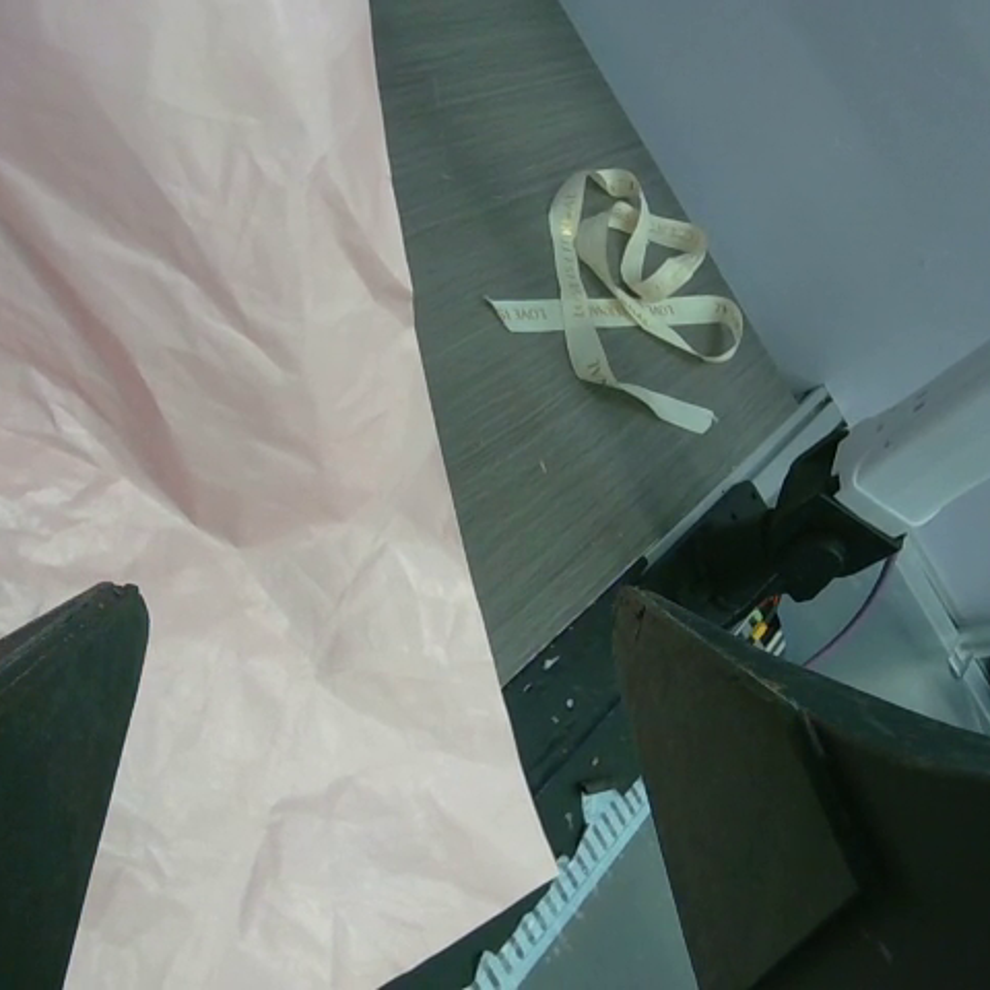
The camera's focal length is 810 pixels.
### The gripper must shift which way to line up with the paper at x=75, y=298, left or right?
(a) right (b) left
b

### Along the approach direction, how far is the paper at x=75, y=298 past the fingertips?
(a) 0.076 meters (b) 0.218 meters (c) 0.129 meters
b

